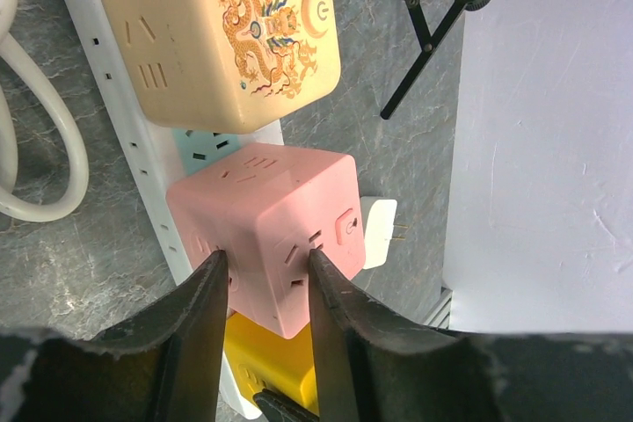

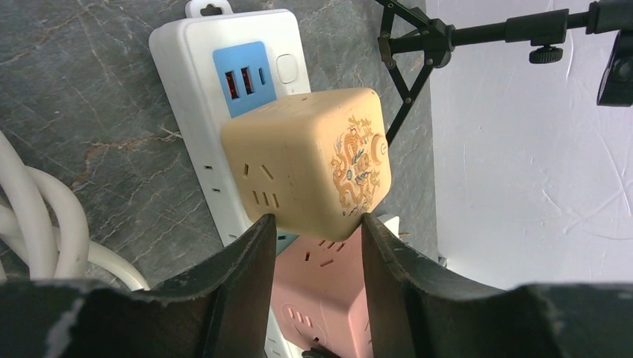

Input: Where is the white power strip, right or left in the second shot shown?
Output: Left
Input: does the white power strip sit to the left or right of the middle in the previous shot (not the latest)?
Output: Left
